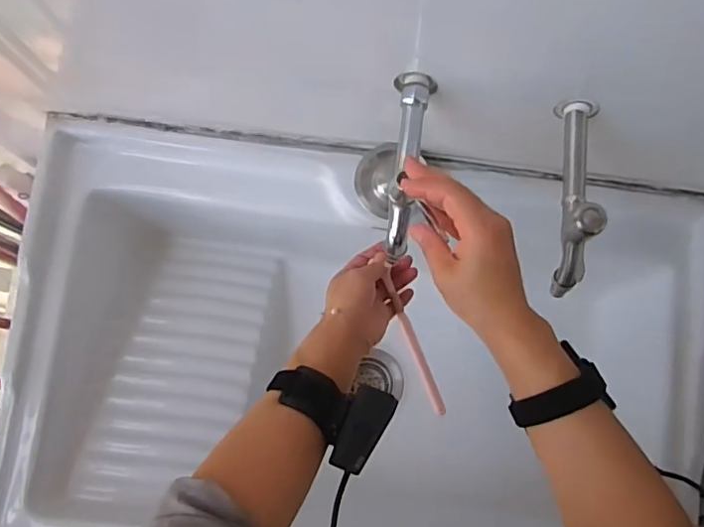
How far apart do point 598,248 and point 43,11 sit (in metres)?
1.056

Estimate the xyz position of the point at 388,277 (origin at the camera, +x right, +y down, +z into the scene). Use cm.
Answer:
(4.1, 1.7, 58.8)

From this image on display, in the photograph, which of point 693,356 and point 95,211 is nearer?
point 693,356

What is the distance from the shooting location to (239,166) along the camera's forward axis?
790 mm

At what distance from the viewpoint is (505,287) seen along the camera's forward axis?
1.309 feet

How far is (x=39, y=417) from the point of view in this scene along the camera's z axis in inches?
26.37

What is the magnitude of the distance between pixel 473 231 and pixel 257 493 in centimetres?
23.7

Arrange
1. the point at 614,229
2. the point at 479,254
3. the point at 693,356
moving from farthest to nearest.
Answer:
the point at 614,229 → the point at 693,356 → the point at 479,254

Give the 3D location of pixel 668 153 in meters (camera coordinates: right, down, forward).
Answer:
(0.393, -0.134, 0.671)

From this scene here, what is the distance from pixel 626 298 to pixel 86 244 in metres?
0.680

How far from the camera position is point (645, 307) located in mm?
670

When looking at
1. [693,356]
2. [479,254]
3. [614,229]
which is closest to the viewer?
[479,254]

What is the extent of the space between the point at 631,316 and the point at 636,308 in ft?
0.041

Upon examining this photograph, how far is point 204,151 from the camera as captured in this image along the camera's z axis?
771mm

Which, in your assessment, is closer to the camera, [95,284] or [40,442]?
[40,442]

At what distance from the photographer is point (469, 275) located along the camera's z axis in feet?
1.304

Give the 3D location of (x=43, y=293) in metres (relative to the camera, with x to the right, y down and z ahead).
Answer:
(-0.359, 0.040, 0.691)

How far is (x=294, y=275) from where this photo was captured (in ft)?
2.844

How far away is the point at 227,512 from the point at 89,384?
0.449m

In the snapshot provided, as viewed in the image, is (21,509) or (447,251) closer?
(447,251)

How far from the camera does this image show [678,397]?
2.068 feet

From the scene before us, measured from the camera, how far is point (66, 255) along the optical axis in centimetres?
70.7

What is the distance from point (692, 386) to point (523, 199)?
0.998ft
